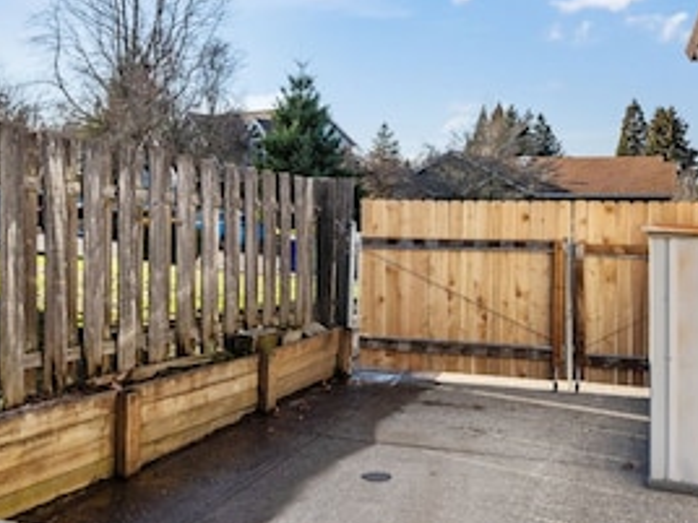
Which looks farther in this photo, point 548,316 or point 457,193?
point 457,193

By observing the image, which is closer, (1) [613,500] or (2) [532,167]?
(1) [613,500]

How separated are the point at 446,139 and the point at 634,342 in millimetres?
24886

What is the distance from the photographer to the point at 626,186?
28241 mm

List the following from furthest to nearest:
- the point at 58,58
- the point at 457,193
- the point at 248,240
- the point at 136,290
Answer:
the point at 457,193
the point at 58,58
the point at 248,240
the point at 136,290

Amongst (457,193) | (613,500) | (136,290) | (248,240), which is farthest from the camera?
(457,193)

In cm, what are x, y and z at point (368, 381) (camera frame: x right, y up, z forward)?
(21, -113, 743)

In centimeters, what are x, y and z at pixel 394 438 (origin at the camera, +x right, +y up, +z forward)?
(34, -124, 551)

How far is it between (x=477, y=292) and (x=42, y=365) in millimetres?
4255

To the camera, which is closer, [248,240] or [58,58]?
[248,240]

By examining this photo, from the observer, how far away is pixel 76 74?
55.3 feet

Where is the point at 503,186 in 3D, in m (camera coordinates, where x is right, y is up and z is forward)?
(5.59, 2.73, 26.82)

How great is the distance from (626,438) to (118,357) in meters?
3.57

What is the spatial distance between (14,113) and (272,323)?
18.3 m

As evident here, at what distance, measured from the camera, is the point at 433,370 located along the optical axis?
777cm

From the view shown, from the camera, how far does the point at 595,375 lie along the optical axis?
283 inches

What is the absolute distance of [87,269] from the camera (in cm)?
481

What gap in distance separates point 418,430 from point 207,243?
209 cm

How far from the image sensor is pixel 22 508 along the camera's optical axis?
4.11m

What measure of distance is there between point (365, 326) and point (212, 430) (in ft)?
8.97

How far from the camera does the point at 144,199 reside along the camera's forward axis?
5.23 m

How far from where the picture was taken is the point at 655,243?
4552mm

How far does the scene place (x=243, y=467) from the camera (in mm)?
4896
